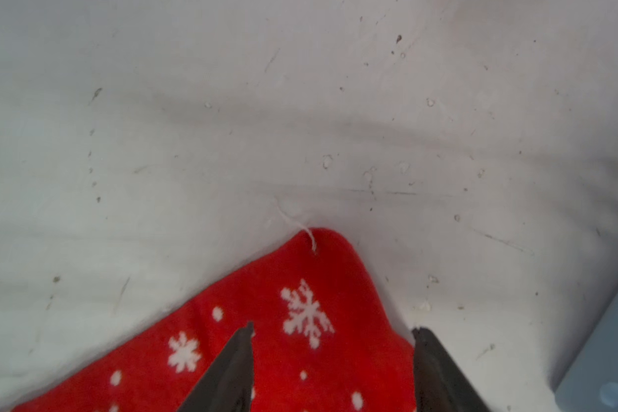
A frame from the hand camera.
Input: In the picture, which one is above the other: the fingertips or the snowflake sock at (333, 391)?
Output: the fingertips
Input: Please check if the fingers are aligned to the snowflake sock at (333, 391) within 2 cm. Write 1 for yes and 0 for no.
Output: 0
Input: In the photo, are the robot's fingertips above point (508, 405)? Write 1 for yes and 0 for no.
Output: 1
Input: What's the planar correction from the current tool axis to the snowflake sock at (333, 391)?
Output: 0.2 cm to the left; 4.0 cm down
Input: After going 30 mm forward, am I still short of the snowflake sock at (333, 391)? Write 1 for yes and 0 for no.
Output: 0
